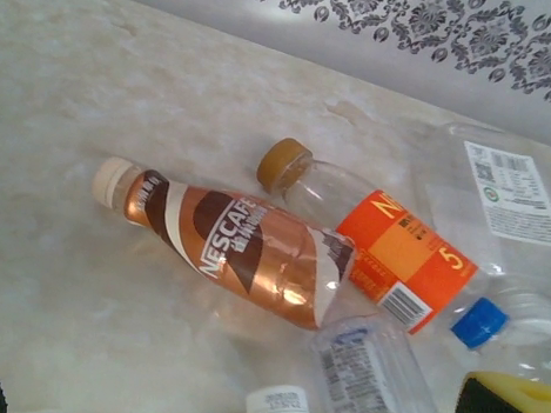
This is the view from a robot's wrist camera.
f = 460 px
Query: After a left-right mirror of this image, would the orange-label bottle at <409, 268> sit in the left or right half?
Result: left
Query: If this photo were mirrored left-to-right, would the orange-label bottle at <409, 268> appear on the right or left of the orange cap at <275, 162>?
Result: left
